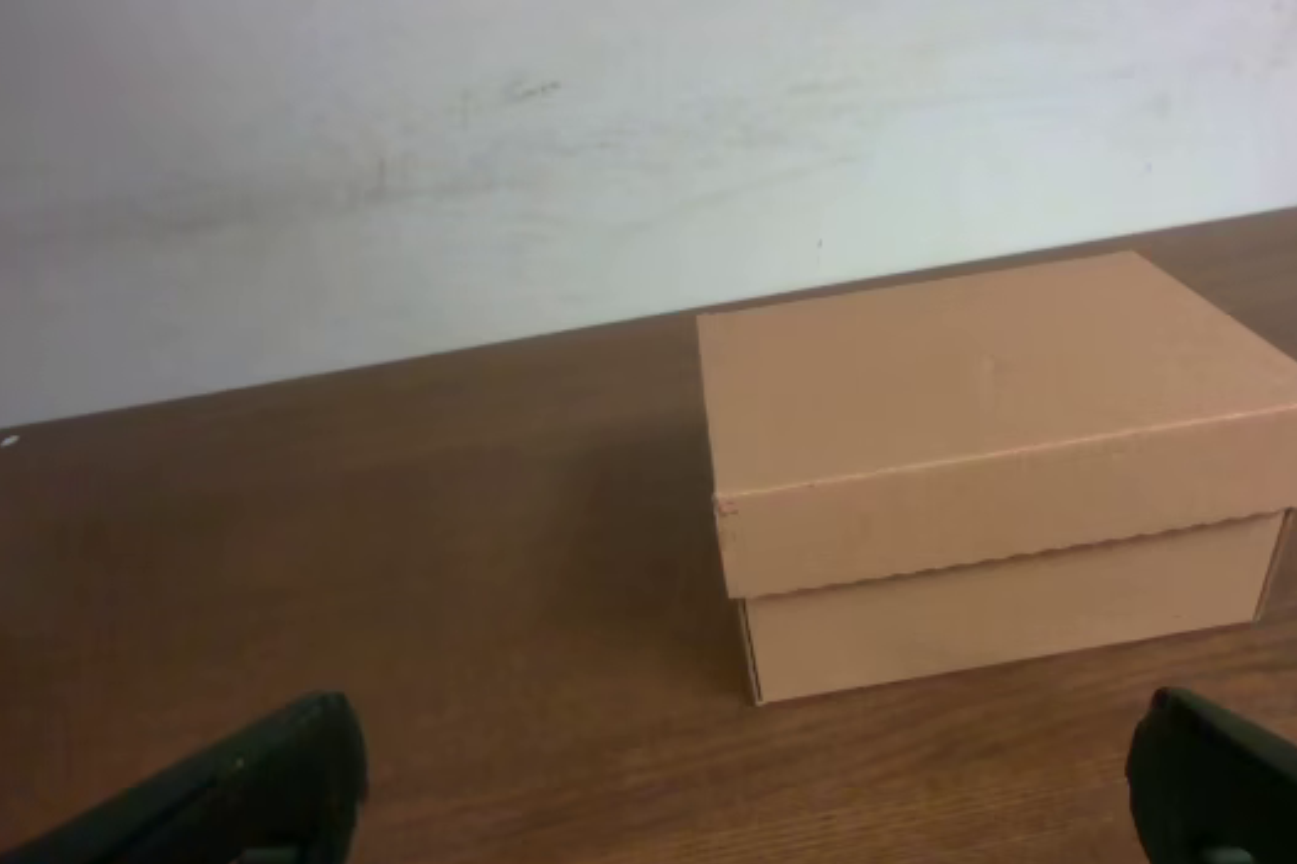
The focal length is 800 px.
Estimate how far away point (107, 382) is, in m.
0.588
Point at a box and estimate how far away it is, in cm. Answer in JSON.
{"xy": [1022, 446], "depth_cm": 24.0}
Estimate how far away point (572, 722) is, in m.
0.301
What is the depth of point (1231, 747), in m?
0.076
